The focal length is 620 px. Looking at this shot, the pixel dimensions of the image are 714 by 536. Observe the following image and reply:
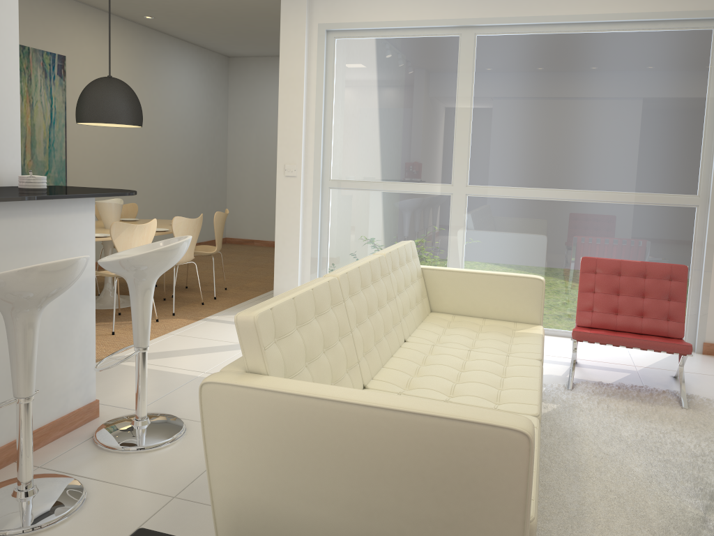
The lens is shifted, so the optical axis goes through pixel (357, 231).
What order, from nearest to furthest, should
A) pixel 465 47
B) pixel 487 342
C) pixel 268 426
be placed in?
pixel 268 426
pixel 487 342
pixel 465 47

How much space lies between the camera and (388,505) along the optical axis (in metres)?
1.70

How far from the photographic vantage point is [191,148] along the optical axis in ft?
31.5

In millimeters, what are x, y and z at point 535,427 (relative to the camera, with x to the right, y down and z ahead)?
(675, 739, 2329)

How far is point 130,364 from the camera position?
4.20 metres

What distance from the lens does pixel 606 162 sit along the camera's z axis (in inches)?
203

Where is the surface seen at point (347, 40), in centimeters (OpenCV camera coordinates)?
(-9, -177, 572)

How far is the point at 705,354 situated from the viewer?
16.3 feet

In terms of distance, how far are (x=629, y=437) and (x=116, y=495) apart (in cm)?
257

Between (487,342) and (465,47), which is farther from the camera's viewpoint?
(465,47)

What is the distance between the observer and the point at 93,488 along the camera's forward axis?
8.56ft

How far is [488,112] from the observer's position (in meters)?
5.40

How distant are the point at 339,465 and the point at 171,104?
322 inches

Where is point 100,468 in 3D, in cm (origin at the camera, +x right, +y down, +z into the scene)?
(-115, 107, 278)

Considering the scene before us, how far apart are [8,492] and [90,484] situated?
31 centimetres

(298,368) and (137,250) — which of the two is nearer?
(298,368)

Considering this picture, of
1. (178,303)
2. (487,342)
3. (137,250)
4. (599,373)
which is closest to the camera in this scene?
(137,250)

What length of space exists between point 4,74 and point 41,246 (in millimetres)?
1133

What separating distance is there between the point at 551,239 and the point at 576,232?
22 centimetres

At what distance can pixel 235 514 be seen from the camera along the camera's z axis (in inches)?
73.0

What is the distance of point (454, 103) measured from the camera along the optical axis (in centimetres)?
548

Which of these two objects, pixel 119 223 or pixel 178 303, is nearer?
pixel 119 223

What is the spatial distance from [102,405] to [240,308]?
8.18ft
